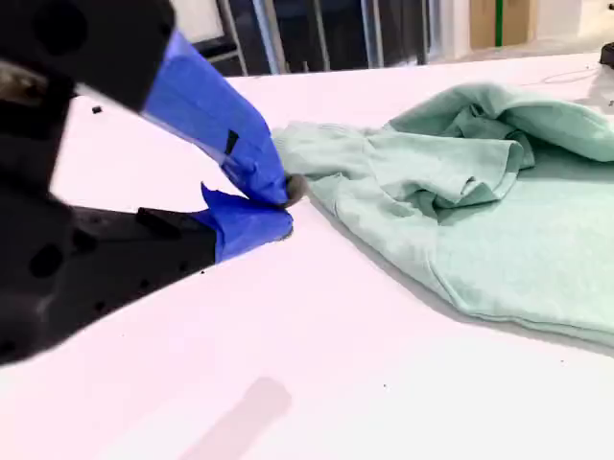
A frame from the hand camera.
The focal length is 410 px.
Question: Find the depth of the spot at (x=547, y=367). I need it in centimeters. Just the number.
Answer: 12.2

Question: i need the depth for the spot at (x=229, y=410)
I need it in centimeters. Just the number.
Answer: 12.9

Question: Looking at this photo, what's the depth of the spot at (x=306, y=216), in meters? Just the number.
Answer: 0.239

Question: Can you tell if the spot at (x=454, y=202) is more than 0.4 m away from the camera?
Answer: No

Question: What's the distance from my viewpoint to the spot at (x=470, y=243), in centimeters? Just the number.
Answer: 18.2

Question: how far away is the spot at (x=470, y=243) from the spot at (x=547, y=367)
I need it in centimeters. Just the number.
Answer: 7.0

